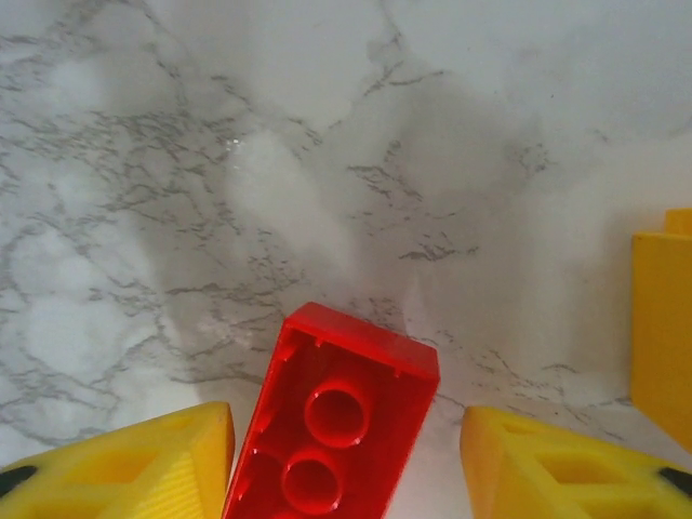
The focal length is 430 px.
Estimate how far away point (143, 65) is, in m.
0.106
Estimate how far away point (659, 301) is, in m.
0.082
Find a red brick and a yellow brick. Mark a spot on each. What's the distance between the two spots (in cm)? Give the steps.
Red brick: pixel (346, 423), depth: about 8.4 cm
Yellow brick: pixel (662, 325), depth: about 8.1 cm
Difference in the image plane: about 6.4 cm
Depth difference = 8.4 - 8.1 = 0.3 cm
Distance = sqrt(difference in the image plane^2 + depth difference^2) = sqrt(6.4^2 + 0.3^2) = 6.4 cm
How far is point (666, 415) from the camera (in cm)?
8.1
